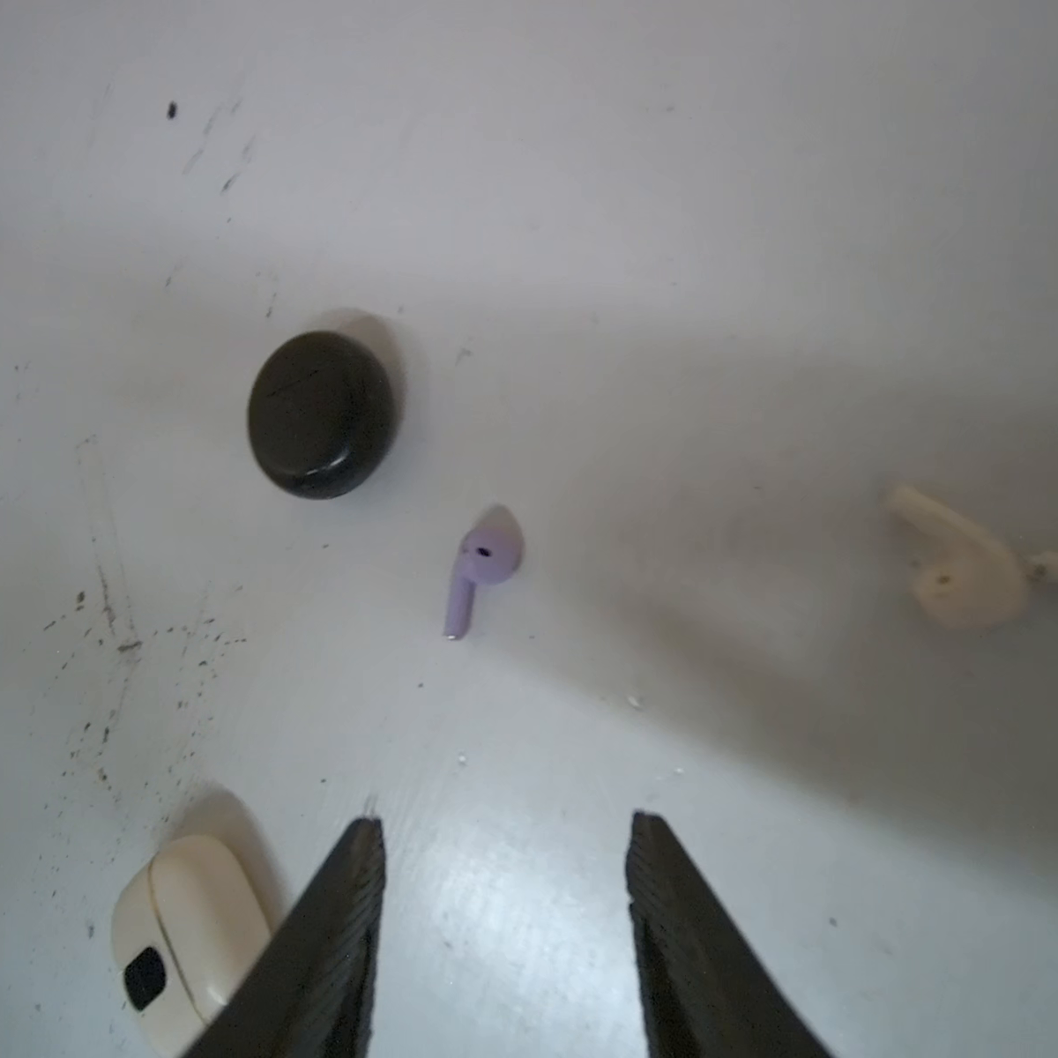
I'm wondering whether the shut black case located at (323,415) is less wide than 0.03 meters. no
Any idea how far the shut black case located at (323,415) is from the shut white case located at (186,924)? roughly 0.142 meters
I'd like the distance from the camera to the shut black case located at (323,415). roughly 0.177 meters
